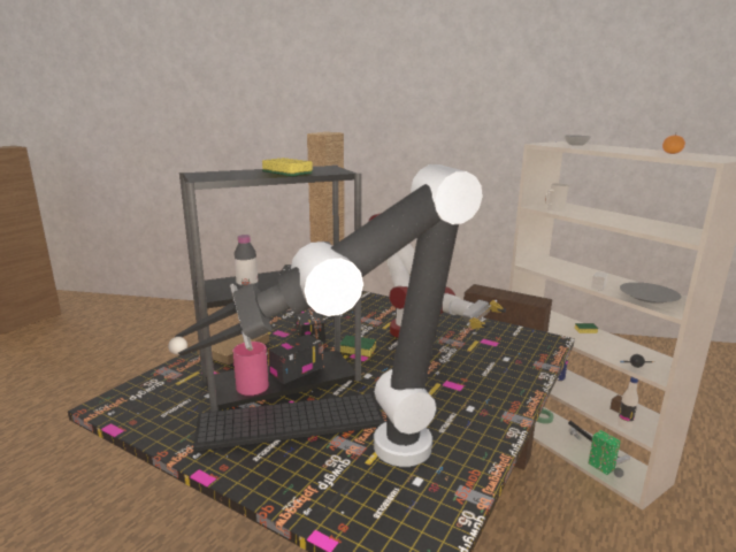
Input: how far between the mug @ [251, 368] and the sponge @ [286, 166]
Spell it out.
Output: fifty-one centimetres
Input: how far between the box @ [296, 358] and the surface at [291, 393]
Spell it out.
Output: nine centimetres
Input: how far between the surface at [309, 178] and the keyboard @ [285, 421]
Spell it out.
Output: fifty-seven centimetres
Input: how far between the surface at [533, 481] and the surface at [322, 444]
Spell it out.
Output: one hundred fifty-three centimetres
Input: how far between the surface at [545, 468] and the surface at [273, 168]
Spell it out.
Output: one hundred ninety-five centimetres
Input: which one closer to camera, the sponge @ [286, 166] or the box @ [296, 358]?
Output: the sponge
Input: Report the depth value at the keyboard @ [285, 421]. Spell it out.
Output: one hundred twenty centimetres
